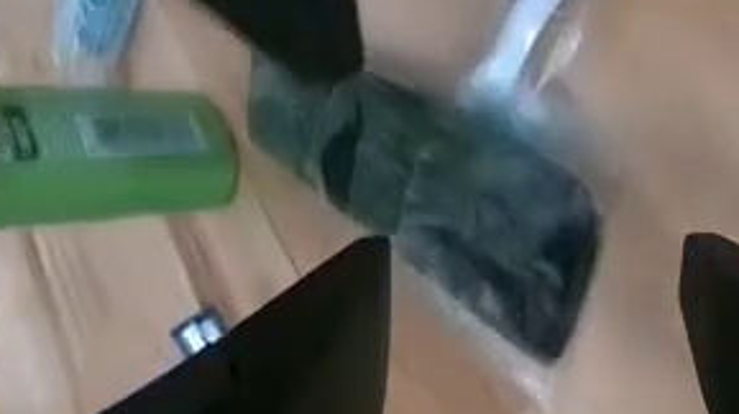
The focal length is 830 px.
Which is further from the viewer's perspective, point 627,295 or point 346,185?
point 346,185

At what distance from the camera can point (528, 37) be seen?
13.5 centimetres

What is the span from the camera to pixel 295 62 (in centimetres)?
13.3

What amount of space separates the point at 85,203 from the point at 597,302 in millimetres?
122

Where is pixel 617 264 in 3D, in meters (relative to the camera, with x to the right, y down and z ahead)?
(0.042, 0.010, 0.136)

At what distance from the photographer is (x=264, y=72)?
0.185 m

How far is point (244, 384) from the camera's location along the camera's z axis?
6.9 cm

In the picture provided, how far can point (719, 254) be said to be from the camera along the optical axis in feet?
0.310

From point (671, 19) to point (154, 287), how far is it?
0.616 feet

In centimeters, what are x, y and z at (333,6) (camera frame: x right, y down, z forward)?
(-0.5, -3.2, 13.0)

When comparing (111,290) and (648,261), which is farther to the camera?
(111,290)

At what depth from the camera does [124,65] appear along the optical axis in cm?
27.1

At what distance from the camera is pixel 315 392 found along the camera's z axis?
73 millimetres

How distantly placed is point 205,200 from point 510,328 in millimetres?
104

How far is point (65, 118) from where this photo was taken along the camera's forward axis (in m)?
0.200

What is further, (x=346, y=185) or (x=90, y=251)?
(x=90, y=251)

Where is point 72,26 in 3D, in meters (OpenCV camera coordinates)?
(-0.091, -0.056, 0.263)

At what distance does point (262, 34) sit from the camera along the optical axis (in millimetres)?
129

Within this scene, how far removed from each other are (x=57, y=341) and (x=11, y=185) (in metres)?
0.156

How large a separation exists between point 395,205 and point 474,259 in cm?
1.8

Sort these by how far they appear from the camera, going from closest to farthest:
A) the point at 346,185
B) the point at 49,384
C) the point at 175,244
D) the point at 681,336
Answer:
the point at 681,336 < the point at 346,185 < the point at 175,244 < the point at 49,384

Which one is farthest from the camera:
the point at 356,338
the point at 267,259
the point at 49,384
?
the point at 49,384

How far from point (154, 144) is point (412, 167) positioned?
87 mm
